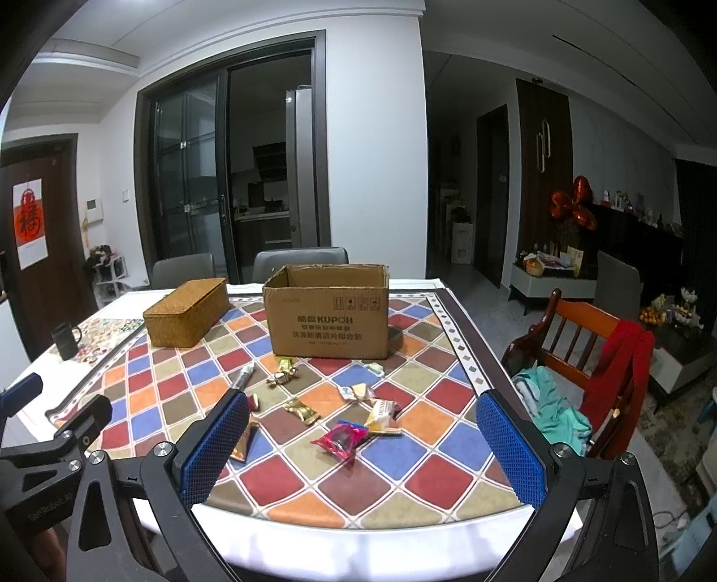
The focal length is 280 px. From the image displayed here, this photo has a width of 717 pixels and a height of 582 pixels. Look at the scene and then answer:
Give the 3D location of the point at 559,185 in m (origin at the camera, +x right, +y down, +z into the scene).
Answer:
(1.916, -1.200, 1.994)

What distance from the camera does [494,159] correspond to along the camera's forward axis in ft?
8.715

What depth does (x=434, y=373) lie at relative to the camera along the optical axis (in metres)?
0.484

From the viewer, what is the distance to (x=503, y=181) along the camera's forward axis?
2.520 meters

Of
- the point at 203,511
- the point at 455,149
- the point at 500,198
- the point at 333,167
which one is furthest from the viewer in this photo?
the point at 455,149

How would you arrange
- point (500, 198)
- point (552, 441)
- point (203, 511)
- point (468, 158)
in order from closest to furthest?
1. point (203, 511)
2. point (552, 441)
3. point (500, 198)
4. point (468, 158)

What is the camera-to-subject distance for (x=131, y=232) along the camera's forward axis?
159.2cm

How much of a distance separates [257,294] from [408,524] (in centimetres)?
81.0

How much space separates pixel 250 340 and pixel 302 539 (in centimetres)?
46.7

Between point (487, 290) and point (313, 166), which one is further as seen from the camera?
point (487, 290)

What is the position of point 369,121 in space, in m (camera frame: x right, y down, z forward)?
(0.041, -1.084, 1.343)

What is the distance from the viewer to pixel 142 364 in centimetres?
49.7

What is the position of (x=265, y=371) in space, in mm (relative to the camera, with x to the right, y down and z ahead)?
(-185, 121, 497)

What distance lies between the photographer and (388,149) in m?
1.415

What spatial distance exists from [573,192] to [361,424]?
9.817 ft

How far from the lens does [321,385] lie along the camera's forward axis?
0.464 m

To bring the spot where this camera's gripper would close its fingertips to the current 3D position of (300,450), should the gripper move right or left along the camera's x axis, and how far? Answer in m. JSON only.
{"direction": "left", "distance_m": 0.085}

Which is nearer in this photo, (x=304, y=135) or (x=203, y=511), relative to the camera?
(x=203, y=511)

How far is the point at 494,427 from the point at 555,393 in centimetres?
68.3

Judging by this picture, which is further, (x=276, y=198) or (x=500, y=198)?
(x=276, y=198)

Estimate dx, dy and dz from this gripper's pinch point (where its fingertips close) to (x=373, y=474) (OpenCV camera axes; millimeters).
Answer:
(13, 170, 171)

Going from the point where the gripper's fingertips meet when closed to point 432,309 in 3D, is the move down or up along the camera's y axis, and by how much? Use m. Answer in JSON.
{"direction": "up", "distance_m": 0.035}

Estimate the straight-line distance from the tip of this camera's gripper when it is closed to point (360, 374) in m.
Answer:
0.370

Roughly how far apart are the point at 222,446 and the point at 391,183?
163.7cm

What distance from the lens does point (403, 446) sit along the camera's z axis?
340 millimetres

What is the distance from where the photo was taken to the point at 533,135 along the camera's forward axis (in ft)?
6.018

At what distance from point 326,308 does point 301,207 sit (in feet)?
4.887
